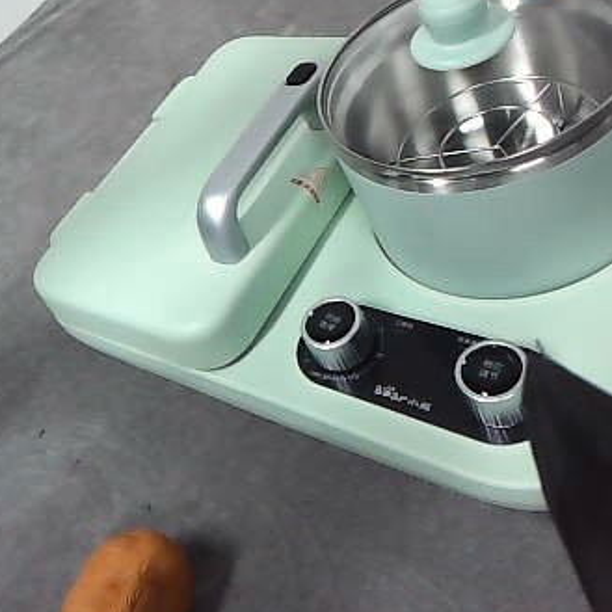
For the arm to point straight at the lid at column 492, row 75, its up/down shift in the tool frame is 2.9 cm down.
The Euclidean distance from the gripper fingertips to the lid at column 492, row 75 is 33.6 cm.
